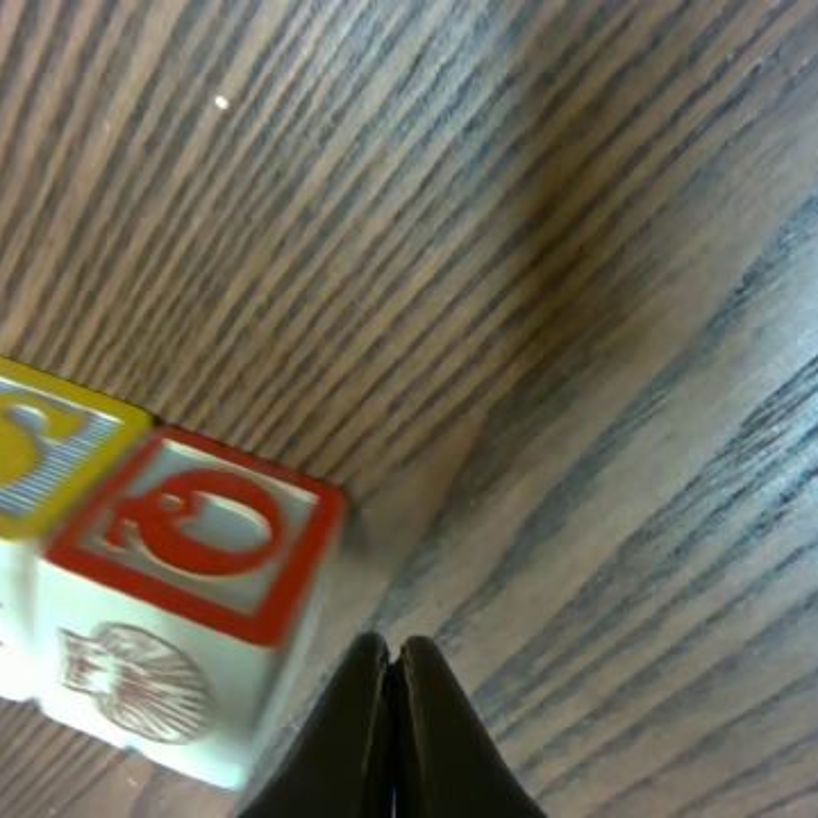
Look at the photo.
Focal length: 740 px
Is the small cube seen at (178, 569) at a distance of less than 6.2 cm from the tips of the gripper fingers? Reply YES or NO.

YES

